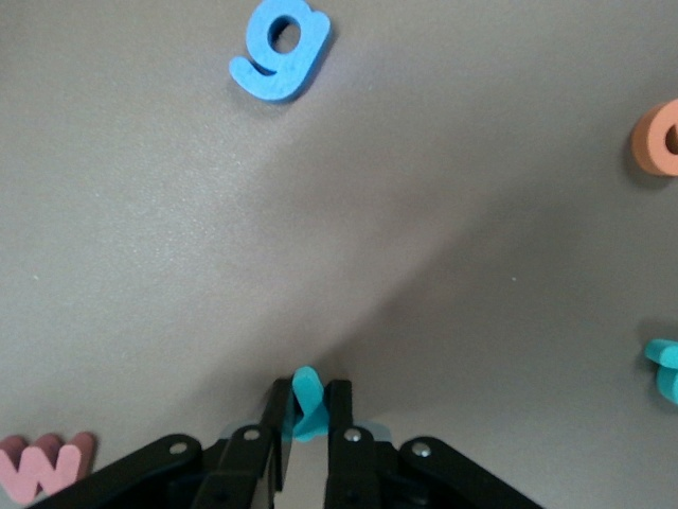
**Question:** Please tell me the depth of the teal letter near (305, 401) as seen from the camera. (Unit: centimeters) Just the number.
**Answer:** 15.0

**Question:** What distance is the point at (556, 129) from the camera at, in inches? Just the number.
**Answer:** 5.6

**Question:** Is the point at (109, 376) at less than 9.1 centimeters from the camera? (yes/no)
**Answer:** No.

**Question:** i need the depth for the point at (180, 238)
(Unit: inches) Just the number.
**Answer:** 5.9

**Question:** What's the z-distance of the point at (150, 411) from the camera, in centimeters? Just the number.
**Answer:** 16.0

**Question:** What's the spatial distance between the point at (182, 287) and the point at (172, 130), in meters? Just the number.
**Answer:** 0.057

